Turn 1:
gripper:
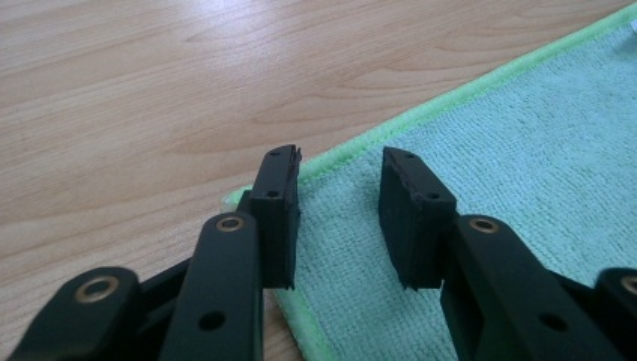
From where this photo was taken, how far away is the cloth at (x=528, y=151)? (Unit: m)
0.126 m
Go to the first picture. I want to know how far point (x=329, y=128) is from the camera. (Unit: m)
0.127 m
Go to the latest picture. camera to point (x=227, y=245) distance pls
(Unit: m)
0.065 m
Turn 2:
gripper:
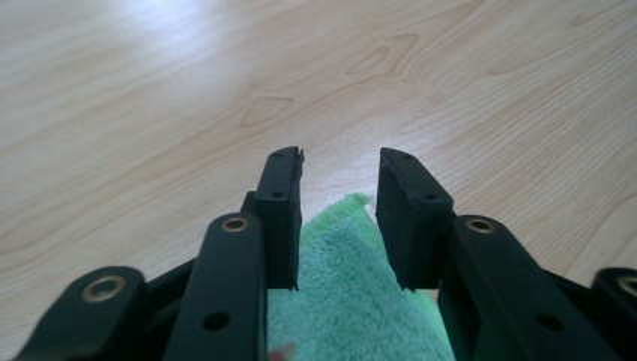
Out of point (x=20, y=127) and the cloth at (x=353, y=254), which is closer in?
the cloth at (x=353, y=254)
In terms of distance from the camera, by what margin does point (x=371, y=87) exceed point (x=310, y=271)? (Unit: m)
0.061 m
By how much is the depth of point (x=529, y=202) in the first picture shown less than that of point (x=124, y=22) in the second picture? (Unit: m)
0.091 m
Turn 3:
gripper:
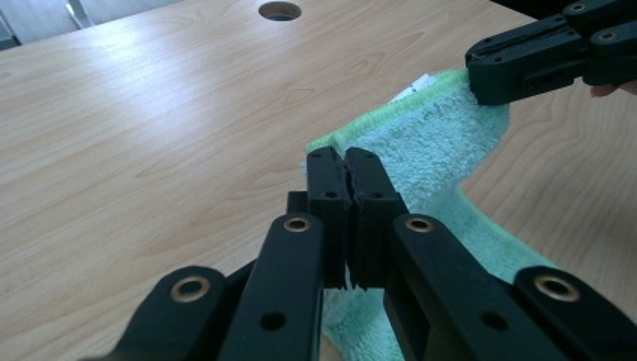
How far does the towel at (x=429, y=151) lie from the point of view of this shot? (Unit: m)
0.122 m
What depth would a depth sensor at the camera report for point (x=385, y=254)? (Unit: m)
0.081 m
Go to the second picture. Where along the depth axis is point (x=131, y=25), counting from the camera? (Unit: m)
0.195 m
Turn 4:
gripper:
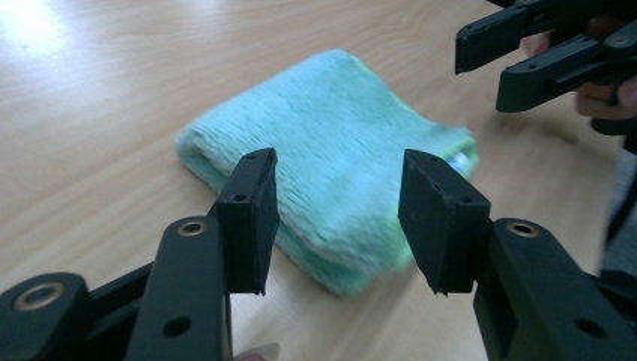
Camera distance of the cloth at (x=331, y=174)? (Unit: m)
0.164 m
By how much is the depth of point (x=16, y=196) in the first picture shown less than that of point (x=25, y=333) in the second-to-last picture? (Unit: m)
0.046 m
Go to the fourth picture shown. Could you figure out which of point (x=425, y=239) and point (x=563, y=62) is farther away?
point (x=563, y=62)
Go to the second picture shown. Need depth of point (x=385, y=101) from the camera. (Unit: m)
0.186 m
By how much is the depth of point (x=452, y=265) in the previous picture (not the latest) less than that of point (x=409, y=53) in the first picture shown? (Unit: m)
0.089 m
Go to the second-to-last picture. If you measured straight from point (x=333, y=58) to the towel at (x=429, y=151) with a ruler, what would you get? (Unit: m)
0.229 m
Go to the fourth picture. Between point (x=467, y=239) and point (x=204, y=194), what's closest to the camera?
point (x=467, y=239)
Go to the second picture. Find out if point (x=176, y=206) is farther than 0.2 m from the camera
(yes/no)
no
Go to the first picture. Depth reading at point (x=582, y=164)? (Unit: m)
0.114 m
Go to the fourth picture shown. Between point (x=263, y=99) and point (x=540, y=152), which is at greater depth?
point (x=540, y=152)
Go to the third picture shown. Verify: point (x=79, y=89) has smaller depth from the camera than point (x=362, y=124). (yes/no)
no
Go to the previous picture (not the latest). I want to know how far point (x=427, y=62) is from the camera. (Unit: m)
0.329 m
